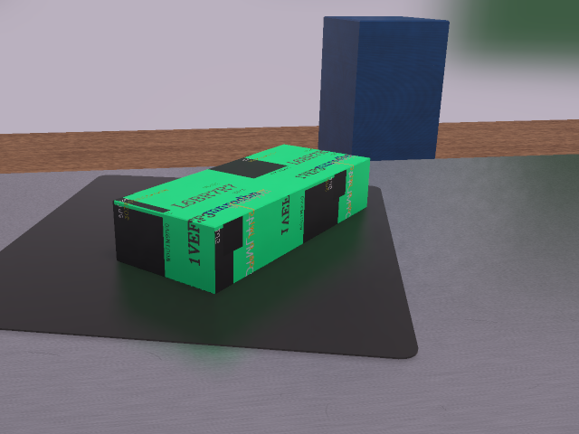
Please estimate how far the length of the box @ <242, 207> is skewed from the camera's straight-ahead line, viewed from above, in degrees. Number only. 32
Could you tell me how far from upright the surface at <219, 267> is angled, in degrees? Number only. 0
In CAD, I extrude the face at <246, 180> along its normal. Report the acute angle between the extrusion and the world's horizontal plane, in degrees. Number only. 90
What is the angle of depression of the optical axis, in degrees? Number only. 19
